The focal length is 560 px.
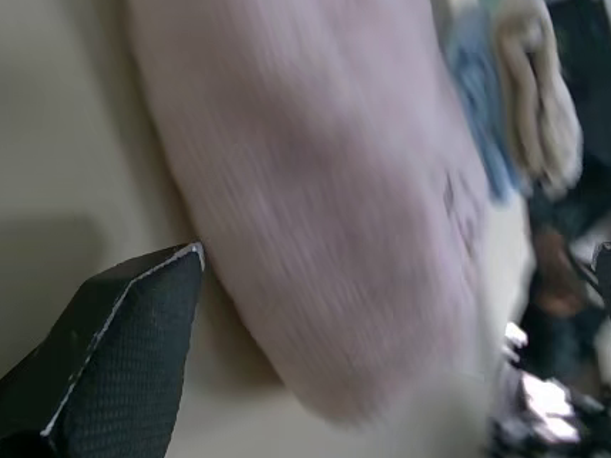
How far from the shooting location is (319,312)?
11.4cm

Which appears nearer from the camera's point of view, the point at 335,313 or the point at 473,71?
the point at 335,313

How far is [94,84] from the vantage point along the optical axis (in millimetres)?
104

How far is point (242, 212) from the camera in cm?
10.9

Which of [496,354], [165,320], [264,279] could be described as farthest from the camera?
[496,354]

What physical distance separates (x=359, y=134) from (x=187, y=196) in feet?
0.112

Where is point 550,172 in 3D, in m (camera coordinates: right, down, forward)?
(0.196, -0.045, 0.434)

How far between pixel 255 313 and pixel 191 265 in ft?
0.068

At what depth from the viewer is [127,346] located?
7.3 cm

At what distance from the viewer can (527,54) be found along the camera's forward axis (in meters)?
0.396

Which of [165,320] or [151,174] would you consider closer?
[165,320]

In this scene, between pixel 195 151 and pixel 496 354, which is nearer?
pixel 195 151

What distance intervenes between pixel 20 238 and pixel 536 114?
0.409 metres

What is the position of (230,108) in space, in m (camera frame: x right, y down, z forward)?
(-0.012, -0.020, 0.091)

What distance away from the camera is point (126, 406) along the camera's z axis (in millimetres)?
71

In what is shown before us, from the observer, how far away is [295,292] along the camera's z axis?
11.1 cm

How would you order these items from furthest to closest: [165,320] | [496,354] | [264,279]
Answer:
[496,354] → [264,279] → [165,320]

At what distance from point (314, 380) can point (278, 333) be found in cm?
1.4

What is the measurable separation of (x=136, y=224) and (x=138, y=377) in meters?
0.039

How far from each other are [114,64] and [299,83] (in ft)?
0.129

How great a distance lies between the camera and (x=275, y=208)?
109 mm

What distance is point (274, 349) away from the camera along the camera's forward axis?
0.118 meters

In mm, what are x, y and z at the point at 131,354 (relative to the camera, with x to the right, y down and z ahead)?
(-22, 16, 73)
